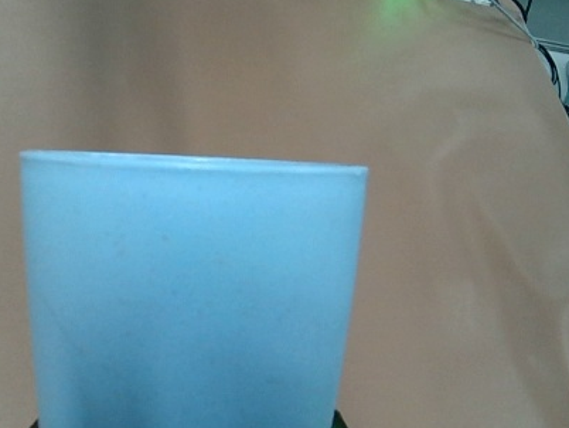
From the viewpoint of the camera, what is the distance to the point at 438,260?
25.03 inches

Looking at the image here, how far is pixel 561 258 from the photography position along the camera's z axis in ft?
2.343

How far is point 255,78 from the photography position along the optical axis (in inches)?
26.16

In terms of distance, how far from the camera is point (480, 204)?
706 millimetres

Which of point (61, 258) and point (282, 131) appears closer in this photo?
point (61, 258)

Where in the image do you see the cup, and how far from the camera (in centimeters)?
(194, 345), 9.5 centimeters

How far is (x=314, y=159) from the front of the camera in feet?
2.093

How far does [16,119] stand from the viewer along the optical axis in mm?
514

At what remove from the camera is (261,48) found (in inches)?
27.29

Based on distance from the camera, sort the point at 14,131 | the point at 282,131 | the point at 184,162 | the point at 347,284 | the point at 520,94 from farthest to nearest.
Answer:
1. the point at 520,94
2. the point at 282,131
3. the point at 14,131
4. the point at 347,284
5. the point at 184,162

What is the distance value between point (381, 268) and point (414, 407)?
14.3 cm

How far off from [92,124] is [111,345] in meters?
0.495

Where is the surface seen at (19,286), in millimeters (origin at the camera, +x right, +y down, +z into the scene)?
(-225, 62, 443)

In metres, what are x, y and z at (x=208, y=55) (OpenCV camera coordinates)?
(-0.092, -0.189, 0.654)

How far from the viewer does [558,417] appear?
0.595m

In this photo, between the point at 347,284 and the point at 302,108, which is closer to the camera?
the point at 347,284

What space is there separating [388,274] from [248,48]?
1.058 ft

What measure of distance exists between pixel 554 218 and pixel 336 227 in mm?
726
